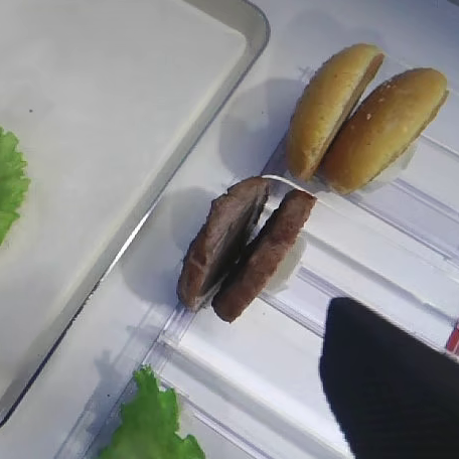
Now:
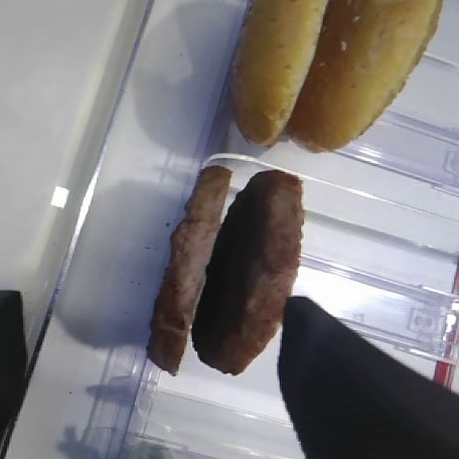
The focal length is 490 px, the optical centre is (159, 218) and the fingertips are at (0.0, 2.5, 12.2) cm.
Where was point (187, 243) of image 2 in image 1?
[221, 206]
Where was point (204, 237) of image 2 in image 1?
[234, 206]
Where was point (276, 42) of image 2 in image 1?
[317, 101]
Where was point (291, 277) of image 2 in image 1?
[286, 249]
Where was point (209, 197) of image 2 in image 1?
[245, 187]
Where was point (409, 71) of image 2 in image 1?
[411, 141]
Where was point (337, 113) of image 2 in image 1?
[355, 161]
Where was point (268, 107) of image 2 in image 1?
[304, 144]
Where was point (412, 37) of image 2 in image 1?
[416, 118]
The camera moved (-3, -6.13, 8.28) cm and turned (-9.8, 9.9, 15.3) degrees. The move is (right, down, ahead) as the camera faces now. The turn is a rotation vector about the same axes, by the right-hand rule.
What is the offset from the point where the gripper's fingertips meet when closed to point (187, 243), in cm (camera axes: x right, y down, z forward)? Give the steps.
In image 1: (221, 206)
Lens distortion: small
With the camera's turn undone = (221, 206) rotated by (9.8, -9.9, -15.3) degrees = (120, 117)
Shift in y = 117 − 243 = -126 px
Pixels from centre = 117 − 218 = -101 px
Depth = (focal length × move down − pixels from centre × move ahead) / shift = (490 × (-6.13) − (-101) × 8.28) / (-126) = (-3003.7 − (-836.28)) / (-126) = -2167.42 / (-126) = 17.2 cm
Right of the camera = (x − centre x) × depth / focal length = (187 − 159) × 17.2 / 490 = 1.0 cm
Down from the camera = (y − centre y) × depth / focal length = (243 − 218) × 17.2 / 490 = 0.9 cm
Offset = (right, down, depth) − fingertips = (1.0, 0.9, 17.2) − (0.0, 2.5, 12.2) = (1.0, -1.6, 5.0) cm
Would closing now pinch that exact spot? no
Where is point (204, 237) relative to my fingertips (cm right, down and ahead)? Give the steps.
In image 1: (234, 206)
Lens distortion: small
With the camera's turn undone = (234, 206) rotated by (9.8, -9.9, -15.3) degrees = (133, 114)
Shift in y = 114 − 237 = -123 px
Pixels from centre = 114 − 218 = -104 px
Depth = (focal length × move down − pixels from centre × move ahead) / shift = (490 × (-6.13) − (-104) × 8.28) / (-123) = (-3003.7 − (-861.12)) / (-123) = -2142.58 / (-123) = 17.4 cm
Right of the camera = (x − centre x) × depth / focal length = (204 − 159) × 17.4 / 490 = 1.6 cm
Down from the camera = (y − centre y) × depth / focal length = (237 − 218) × 17.4 / 490 = 0.7 cm
Offset = (right, down, depth) − fingertips = (1.6, 0.7, 17.4) − (0.0, 2.5, 12.2) = (1.6, -1.8, 5.2) cm
Would closing now pinch that exact spot? no
